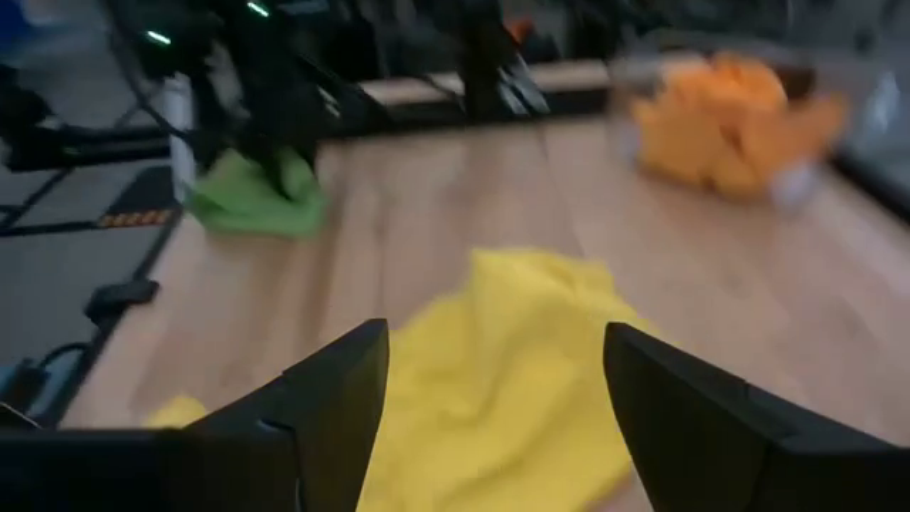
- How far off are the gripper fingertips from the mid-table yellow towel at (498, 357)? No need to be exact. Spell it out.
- Nineteen centimetres.
